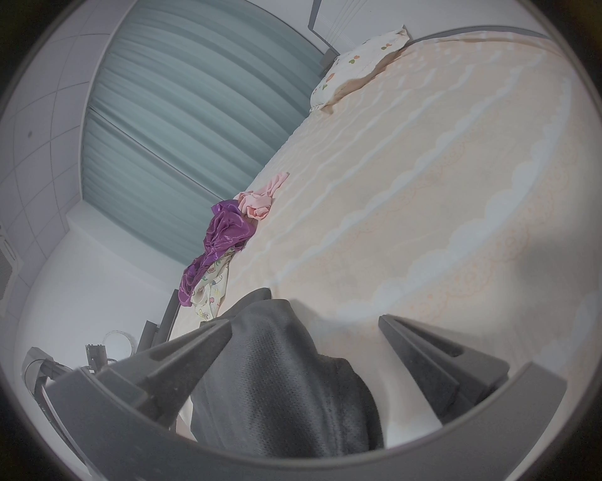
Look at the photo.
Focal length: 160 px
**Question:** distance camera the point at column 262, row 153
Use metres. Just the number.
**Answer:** 1.403

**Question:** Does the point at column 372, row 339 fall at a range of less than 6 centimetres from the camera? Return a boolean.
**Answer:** False

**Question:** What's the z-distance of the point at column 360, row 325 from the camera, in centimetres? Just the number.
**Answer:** 9.2

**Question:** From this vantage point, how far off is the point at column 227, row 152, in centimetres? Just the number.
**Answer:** 136.5

